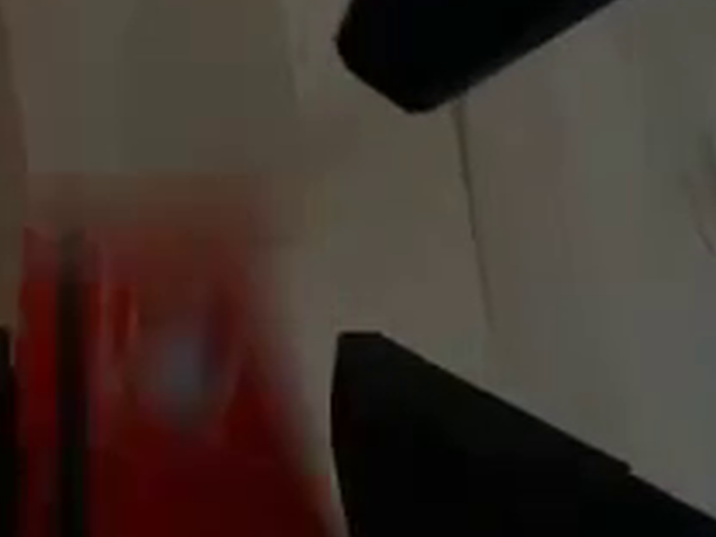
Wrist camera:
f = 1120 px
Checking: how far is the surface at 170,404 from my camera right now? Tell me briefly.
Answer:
From the lens, the surface at 170,404 is about 91 millimetres away.
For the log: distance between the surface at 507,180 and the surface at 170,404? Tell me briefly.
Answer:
Measured point to point, the surface at 507,180 and the surface at 170,404 are 208 millimetres apart.
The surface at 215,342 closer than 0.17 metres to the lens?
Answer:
Yes
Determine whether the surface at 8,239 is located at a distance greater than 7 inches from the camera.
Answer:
Yes
